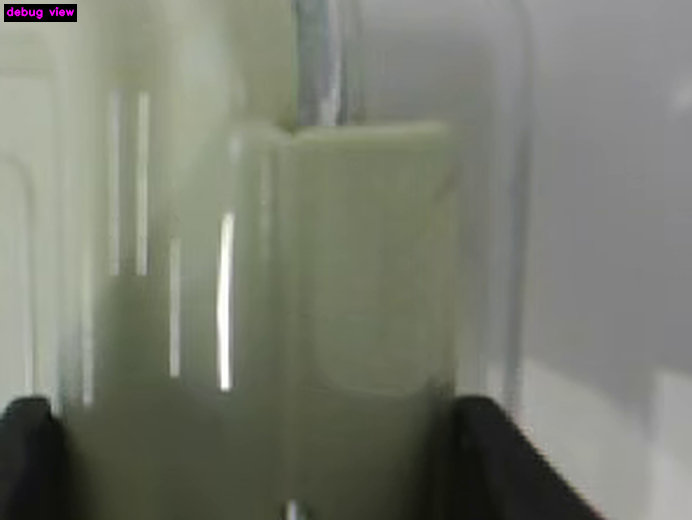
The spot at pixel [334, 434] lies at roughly 4 in from the camera.
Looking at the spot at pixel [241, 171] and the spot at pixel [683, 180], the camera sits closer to the spot at pixel [241, 171].
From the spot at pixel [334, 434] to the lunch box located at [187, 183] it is 1 in.
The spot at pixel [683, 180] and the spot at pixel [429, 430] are 2 in apart.
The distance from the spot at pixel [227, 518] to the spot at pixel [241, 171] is 1 in.
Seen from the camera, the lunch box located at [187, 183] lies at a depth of 4 in.
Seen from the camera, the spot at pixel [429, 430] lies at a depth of 4 in.
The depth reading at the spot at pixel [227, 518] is 4 in.
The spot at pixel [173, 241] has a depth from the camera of 4 in.
